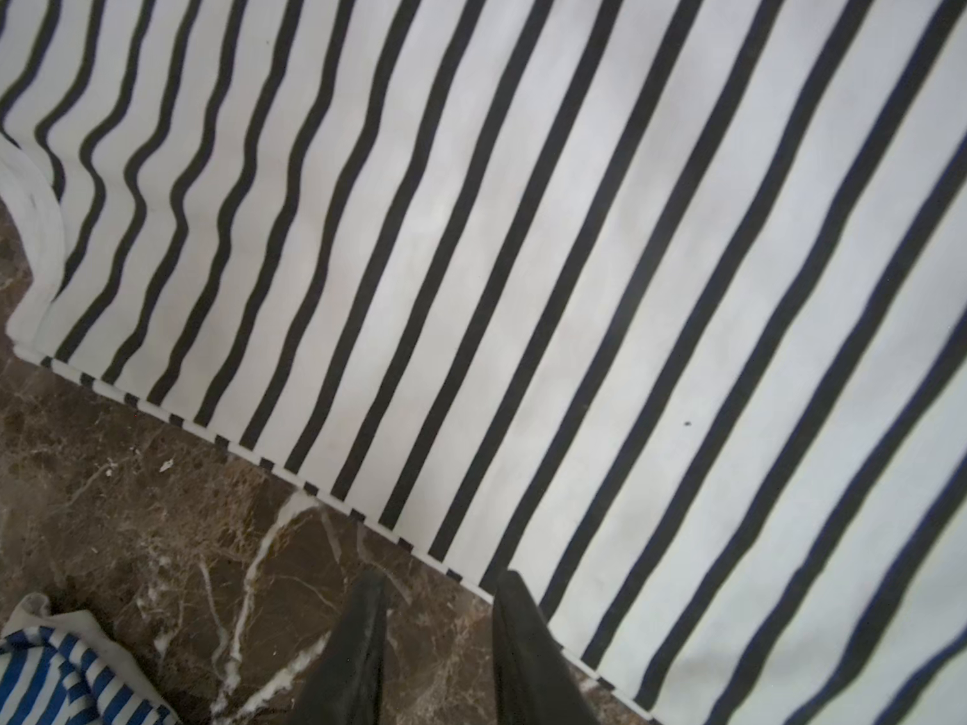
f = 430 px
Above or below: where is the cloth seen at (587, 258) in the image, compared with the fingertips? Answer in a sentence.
In the image, the cloth seen at (587, 258) is above the fingertips.
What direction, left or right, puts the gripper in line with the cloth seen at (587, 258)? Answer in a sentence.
Relative to the end effector, the cloth seen at (587, 258) falls on the right.
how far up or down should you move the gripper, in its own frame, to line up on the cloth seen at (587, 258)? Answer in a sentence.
The gripper's vertical error to the cloth seen at (587, 258), expressed in its own frame, is 5.4 cm up.
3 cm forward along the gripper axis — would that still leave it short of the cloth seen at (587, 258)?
Yes
